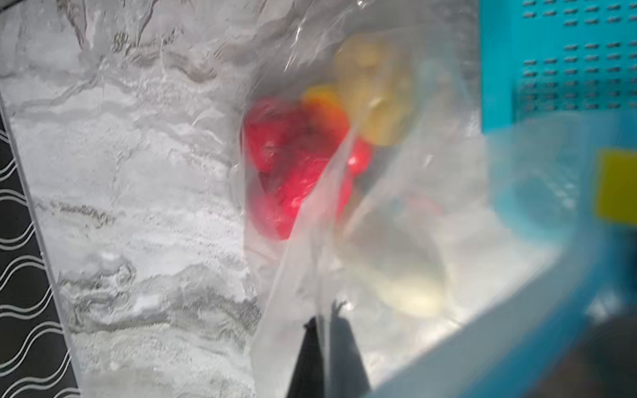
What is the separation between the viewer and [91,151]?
0.395 meters

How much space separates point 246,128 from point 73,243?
0.247 metres

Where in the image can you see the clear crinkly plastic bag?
(406, 192)

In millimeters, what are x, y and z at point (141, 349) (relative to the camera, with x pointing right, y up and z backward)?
(-191, -148, -425)

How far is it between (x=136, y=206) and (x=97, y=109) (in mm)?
107

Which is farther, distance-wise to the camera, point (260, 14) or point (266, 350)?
point (266, 350)

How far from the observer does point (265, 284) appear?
0.373 meters

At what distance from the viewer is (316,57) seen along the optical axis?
12.45 inches

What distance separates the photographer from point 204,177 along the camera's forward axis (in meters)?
0.368

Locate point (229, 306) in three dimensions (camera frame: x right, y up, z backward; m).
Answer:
(-0.090, -0.099, -0.389)

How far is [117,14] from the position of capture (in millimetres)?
357

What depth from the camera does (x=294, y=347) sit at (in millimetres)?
370

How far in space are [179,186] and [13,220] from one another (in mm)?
258

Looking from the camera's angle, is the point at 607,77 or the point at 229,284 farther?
the point at 229,284

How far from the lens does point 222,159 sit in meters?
0.359

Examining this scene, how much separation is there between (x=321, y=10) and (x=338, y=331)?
0.945 ft

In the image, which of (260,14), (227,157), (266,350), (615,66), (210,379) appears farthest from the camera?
(210,379)

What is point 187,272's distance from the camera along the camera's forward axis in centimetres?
39.3
